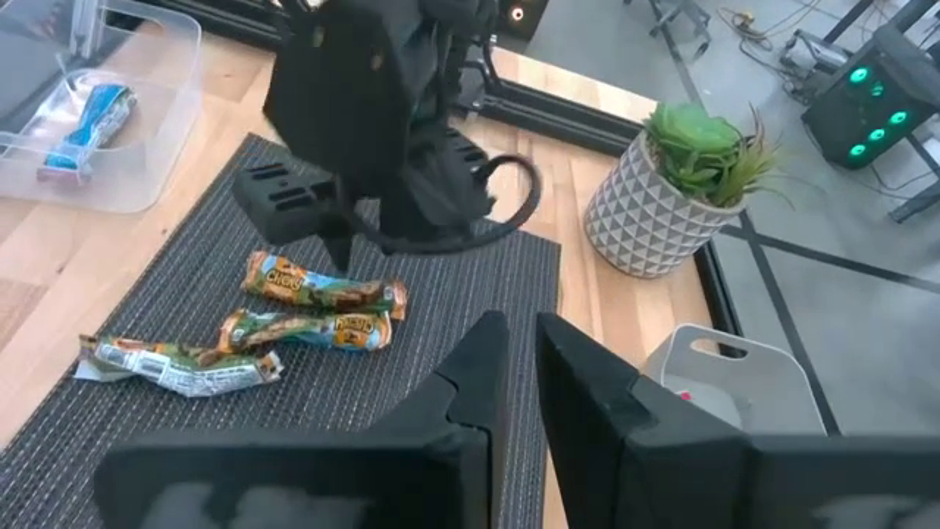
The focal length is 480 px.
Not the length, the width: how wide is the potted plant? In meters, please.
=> 0.122 meters
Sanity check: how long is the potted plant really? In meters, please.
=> 0.186 meters
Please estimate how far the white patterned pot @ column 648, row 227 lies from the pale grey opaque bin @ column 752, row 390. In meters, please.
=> 0.188 meters
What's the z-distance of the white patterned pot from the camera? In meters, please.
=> 0.492 meters
